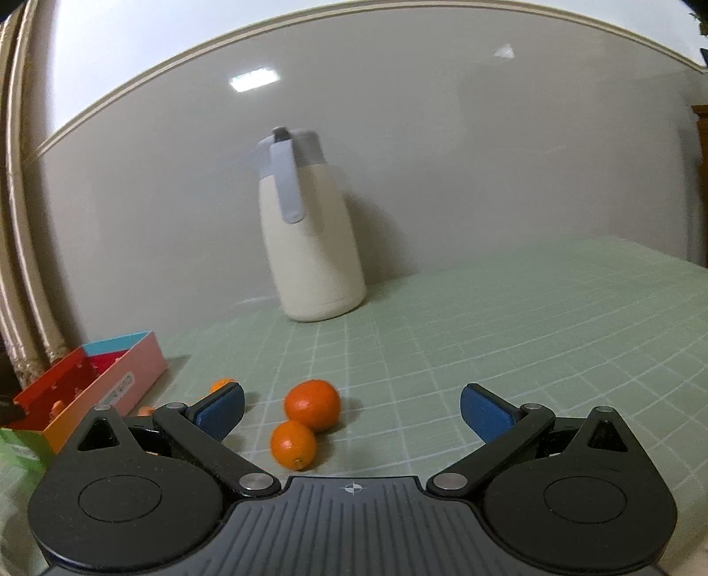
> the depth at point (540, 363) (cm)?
Approx. 24.2 cm
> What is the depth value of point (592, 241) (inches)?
Approx. 20.9 in
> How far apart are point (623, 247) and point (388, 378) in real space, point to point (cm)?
Approx. 53.4 cm
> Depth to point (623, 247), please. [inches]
Approx. 18.1 in
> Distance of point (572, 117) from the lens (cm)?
Approx. 48.5 cm
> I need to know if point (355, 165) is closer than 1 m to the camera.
Yep
